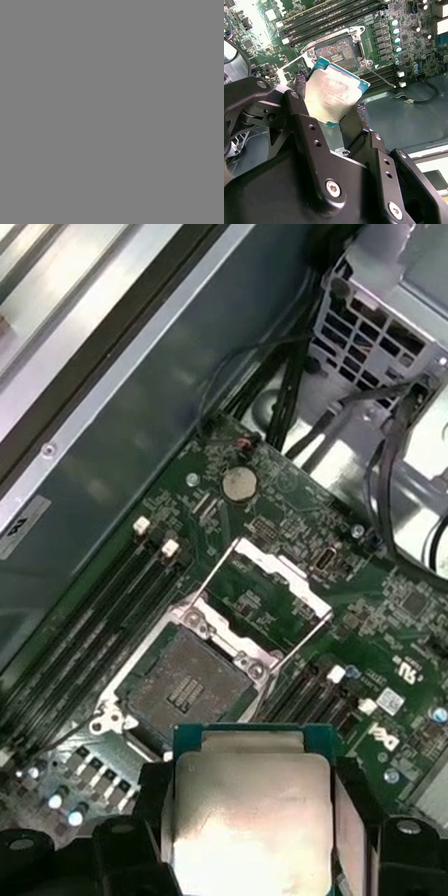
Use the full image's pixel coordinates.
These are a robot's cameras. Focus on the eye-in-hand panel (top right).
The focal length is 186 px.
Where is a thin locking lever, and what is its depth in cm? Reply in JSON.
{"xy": [384, 78], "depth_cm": 31.4}
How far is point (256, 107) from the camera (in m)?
0.10
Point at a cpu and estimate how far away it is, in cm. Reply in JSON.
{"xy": [334, 91], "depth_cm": 14.1}
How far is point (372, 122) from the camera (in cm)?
28.8
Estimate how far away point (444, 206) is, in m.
0.08
